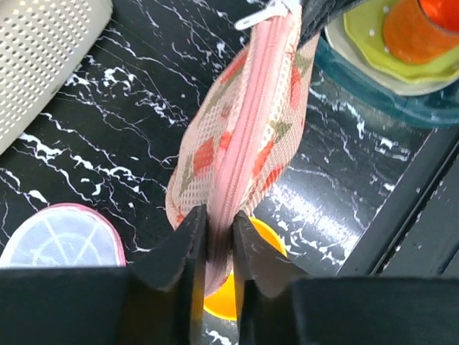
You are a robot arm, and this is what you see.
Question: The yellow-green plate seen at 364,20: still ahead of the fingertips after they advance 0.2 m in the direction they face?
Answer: Yes

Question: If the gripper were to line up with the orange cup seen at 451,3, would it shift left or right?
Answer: The orange cup seen at 451,3? right.

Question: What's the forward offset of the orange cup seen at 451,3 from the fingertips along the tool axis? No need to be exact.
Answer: Approximately 0.29 m.

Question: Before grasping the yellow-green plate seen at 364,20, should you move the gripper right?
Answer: Yes

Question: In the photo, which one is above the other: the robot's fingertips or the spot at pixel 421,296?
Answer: In the photo, the robot's fingertips are above the spot at pixel 421,296.

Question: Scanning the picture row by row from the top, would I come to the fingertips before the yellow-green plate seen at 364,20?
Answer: No.

